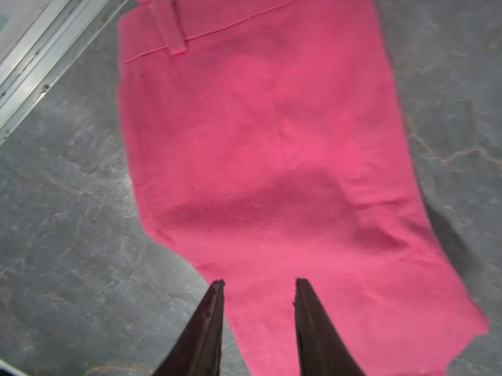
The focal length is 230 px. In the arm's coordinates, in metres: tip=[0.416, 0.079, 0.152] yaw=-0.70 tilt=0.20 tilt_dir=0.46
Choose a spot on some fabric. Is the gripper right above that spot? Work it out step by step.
Fabric: at (272, 174)
Spot straight below the gripper: (248, 188)
Offset right in the image ~ 0.021 m
Offset up in the image ~ 0.010 m
Image right, in the arm's axes = (cos(yaw), sin(yaw)) = (cos(-0.70), sin(-0.70)) = (0.765, -0.644)
Image up, in the arm's axes = (-sin(yaw), cos(yaw)) = (0.644, 0.765)
Move = offset right * image right + offset up * image up = 0.021 * (0.765, -0.644) + 0.010 * (0.644, 0.765) = (0.023, -0.006) m
Target = tip + move = (0.416, 0.079) + (0.023, -0.006) = (0.439, 0.073) m
Length of the move = sqrt(0.023**2 + (-0.006)**2) = 0.024 m
Lined up (within 0.02 m)? 0.024 >= 0.02, so no
